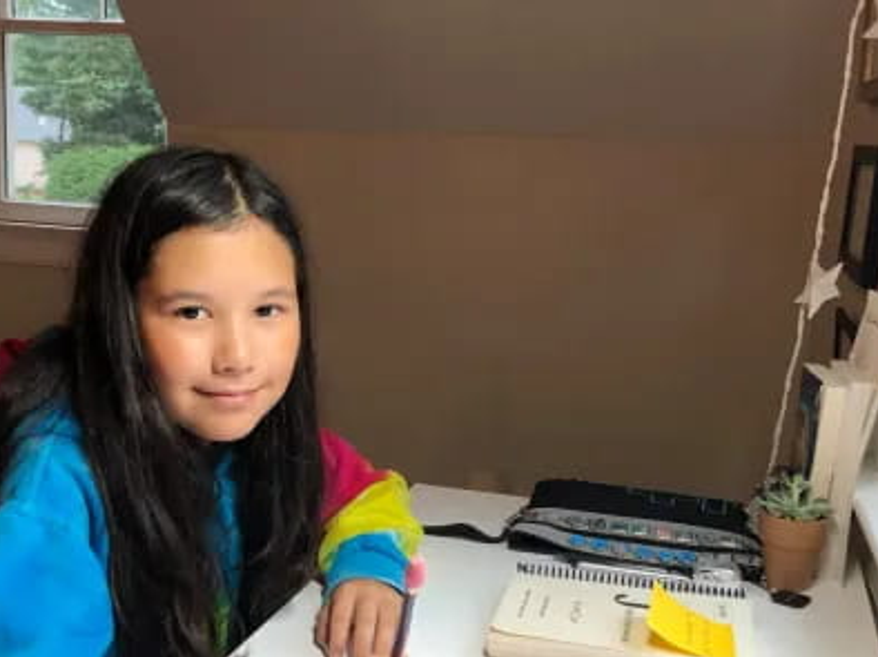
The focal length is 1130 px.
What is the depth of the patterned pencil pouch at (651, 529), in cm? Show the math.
Edges: (509, 521), (761, 557)
Real size: about 31.0 cm
Apparent size = sqrt((761 - 509)^2 + (557 - 521)^2) = 255 px
Distance = focal length * real size / apparent size = 1130 * 31.0 / 255 = 137.4 cm
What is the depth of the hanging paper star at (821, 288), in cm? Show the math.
Edges: (838, 263), (808, 319)
Real size: about 8.0 cm
Apparent size = sqrt((838 - 808)^2 + (319 - 263)^2) = 64 px
Distance = focal length * real size / apparent size = 1130 * 8.0 / 64 = 141.2 cm
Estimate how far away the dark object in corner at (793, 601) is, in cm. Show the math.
Edges: (770, 595), (810, 603)
Real size: about 4.4 cm
Apparent size = sqrt((810 - 770)^2 + (603 - 595)^2) = 41 px
Distance = focal length * real size / apparent size = 1130 * 4.4 / 41 = 121.3 cm
